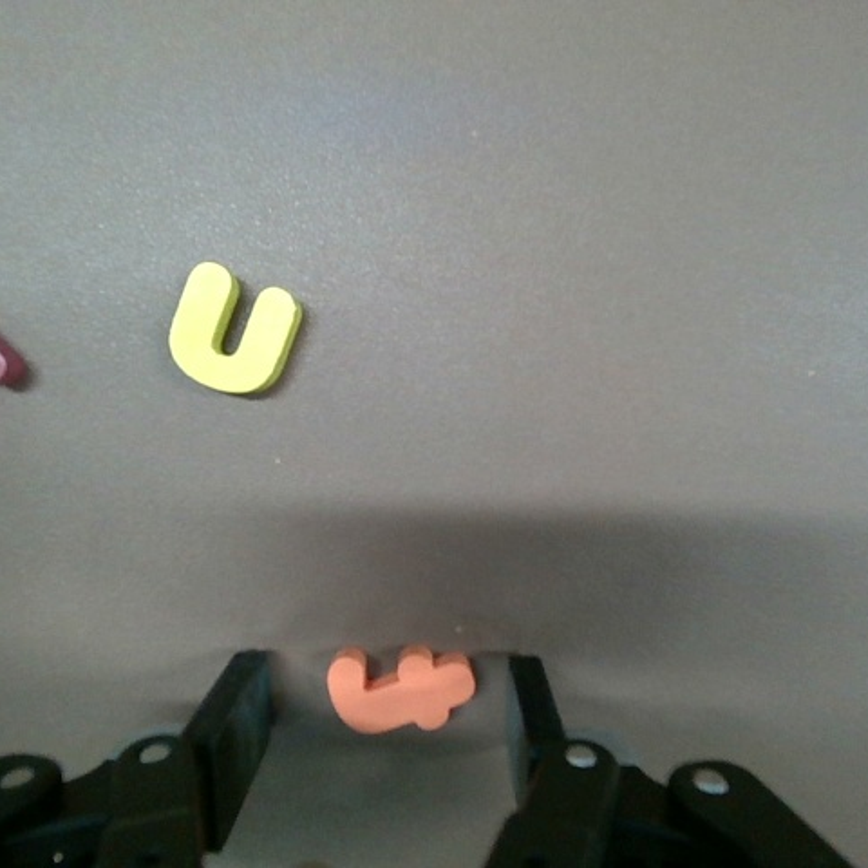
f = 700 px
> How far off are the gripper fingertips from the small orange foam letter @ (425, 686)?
Around 17mm to the small orange foam letter @ (425, 686).
